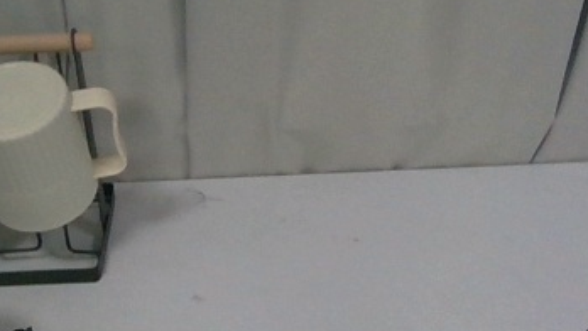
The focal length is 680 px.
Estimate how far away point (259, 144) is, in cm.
61.6
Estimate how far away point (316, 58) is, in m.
0.564
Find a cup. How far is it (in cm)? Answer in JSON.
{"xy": [19, 130], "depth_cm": 41.7}
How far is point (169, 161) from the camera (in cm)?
62.4
